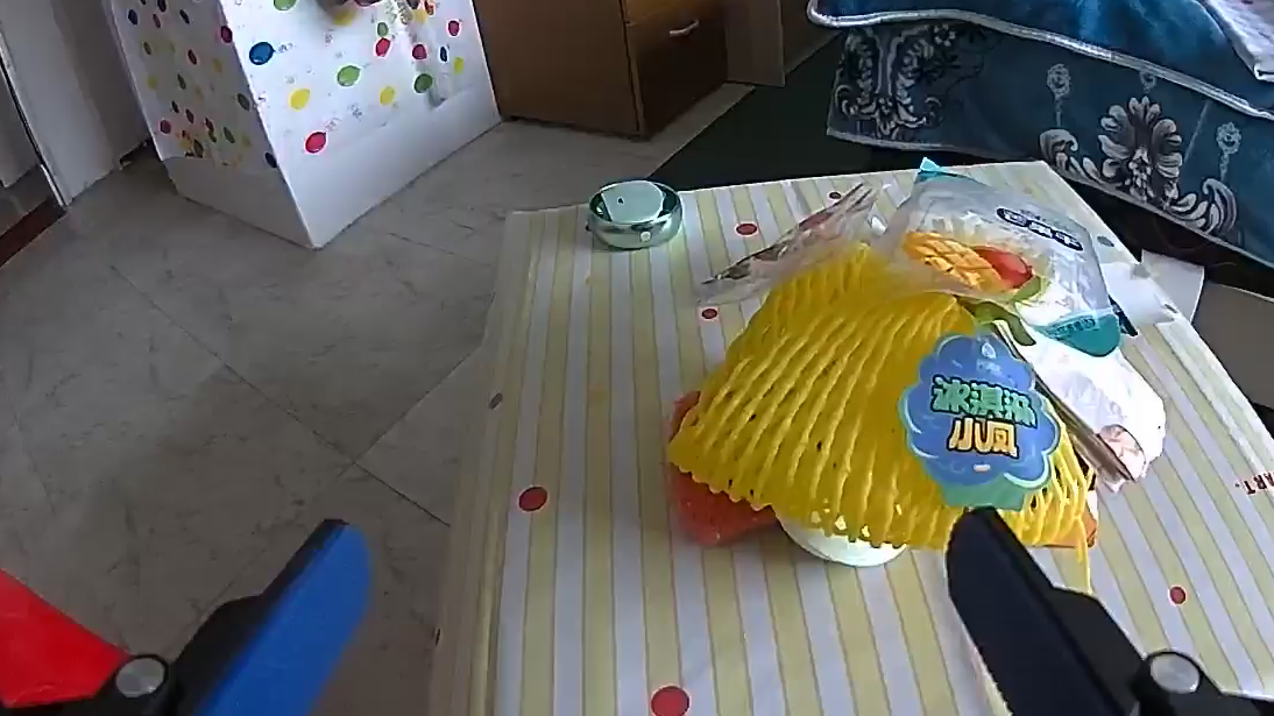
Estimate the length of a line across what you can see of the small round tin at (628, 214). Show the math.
Actual size ≈ 6.6 cm
Endpoints: (588, 214), (681, 214)
Apparent size = 681 - 588 = 93 px
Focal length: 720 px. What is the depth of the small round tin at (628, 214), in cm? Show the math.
Depth = focal length × actual size / apparent size = 720 × 6.6 / 93 = 51.1 cm
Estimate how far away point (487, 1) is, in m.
1.53
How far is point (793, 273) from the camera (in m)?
0.32
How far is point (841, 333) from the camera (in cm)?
26.7
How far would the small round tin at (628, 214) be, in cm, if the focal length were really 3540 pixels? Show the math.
Depth = focal length × actual size / apparent size = 3540 × 6.6 / 93 = 251.2 cm
